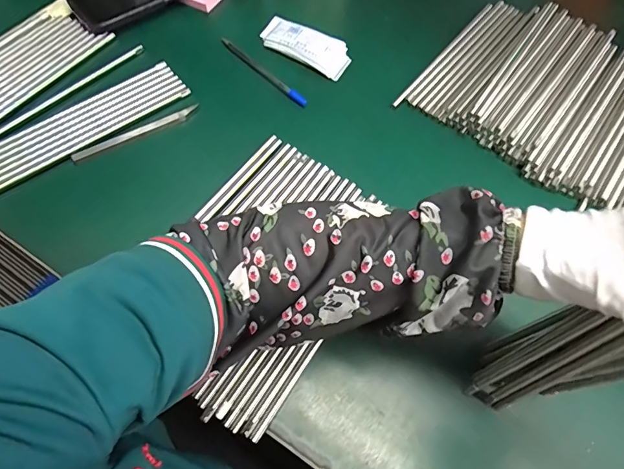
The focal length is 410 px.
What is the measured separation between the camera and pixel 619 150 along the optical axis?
0.457m

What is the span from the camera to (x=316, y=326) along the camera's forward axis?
0.258m

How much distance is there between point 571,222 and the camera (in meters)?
0.220

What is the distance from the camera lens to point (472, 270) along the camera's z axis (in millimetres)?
218

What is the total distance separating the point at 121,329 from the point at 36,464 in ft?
0.190

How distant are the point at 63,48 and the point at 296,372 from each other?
0.466 meters

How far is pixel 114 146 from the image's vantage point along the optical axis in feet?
1.409

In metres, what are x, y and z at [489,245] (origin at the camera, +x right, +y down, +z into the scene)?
(0.095, 0.006, 0.220)

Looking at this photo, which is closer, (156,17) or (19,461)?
(19,461)

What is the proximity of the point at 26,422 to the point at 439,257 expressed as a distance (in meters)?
0.202

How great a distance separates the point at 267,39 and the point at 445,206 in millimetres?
377

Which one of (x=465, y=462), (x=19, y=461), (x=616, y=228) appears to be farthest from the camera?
(x=465, y=462)

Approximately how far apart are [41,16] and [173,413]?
50.2 centimetres

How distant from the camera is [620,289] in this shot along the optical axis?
7.46 inches

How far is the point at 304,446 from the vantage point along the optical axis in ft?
1.040

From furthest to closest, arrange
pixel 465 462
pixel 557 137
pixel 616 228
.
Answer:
1. pixel 465 462
2. pixel 557 137
3. pixel 616 228

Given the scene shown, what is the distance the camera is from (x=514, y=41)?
0.516 m

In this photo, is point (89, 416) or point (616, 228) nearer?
point (89, 416)

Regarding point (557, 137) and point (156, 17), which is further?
point (156, 17)

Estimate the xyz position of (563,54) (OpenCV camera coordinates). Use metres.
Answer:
(0.310, -0.221, 0.505)

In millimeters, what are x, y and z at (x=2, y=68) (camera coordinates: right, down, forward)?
(-352, -188, 467)

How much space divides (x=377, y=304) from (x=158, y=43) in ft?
1.431

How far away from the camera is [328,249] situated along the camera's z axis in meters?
0.233
